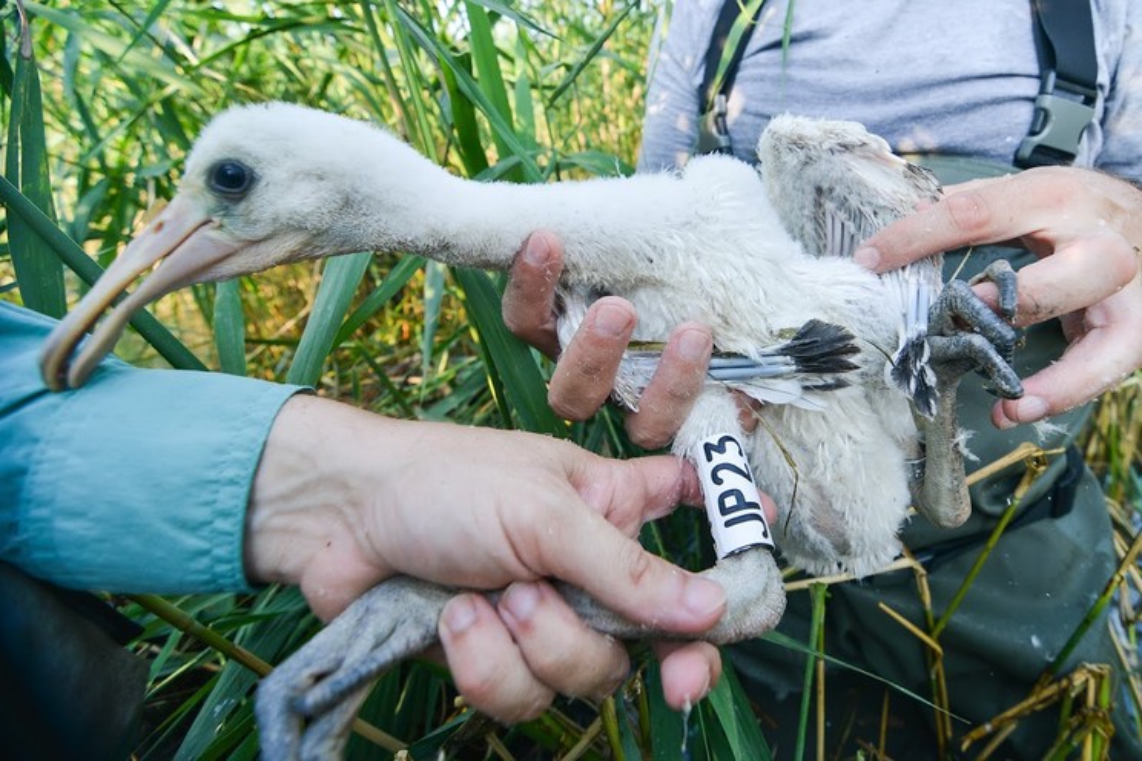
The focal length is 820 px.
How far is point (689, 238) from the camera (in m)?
0.40
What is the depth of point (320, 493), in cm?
34.7
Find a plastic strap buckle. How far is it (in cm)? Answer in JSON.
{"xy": [1053, 131], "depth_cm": 46.9}
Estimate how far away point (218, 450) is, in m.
0.33
